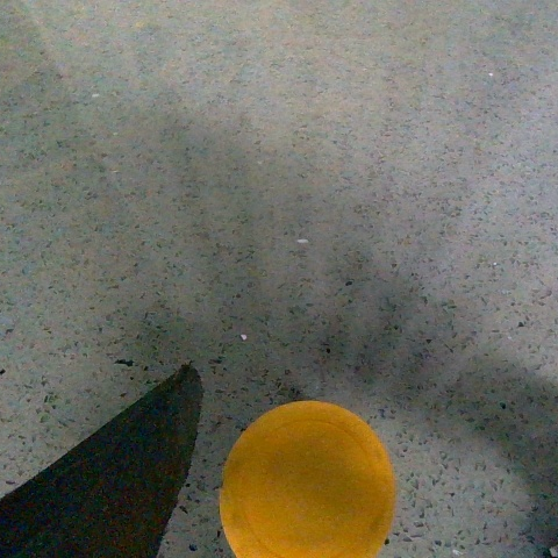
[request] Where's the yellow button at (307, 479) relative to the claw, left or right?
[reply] left
